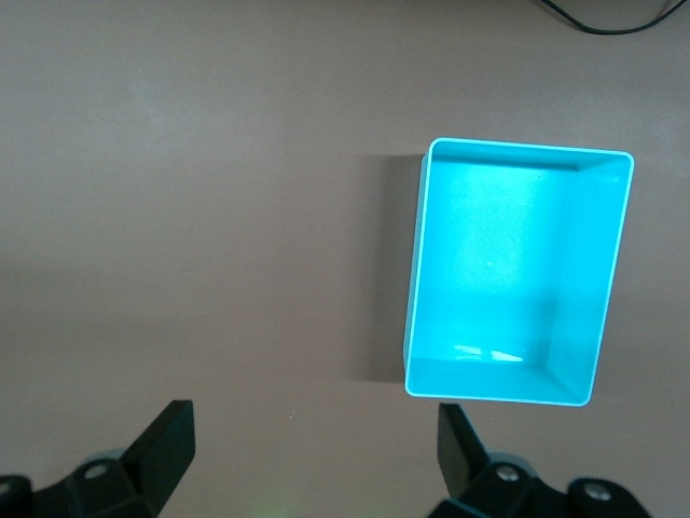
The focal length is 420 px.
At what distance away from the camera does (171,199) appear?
1.953ft

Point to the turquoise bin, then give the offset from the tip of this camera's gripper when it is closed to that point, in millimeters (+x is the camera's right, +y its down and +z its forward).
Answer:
(416, 270), offset (101, -47, 382)

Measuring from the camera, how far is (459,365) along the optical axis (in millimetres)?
625

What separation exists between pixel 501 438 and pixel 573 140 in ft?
1.522

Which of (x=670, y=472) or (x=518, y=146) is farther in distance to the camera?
(x=670, y=472)

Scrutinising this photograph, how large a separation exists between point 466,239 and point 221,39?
1.432ft

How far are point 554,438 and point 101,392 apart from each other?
0.720 metres

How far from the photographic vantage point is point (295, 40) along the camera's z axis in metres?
0.558

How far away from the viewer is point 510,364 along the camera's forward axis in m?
0.641

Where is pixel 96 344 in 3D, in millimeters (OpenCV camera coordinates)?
(-385, 129, 634)

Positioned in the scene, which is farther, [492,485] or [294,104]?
[294,104]

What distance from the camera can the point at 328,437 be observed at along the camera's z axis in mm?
661

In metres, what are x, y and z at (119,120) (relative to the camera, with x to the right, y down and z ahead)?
(-0.318, -0.195, 0.576)

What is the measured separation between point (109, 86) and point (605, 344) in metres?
0.813

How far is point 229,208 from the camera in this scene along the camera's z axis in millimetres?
598

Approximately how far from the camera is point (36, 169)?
0.588 metres

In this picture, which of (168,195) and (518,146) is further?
(168,195)

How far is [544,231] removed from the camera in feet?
1.985
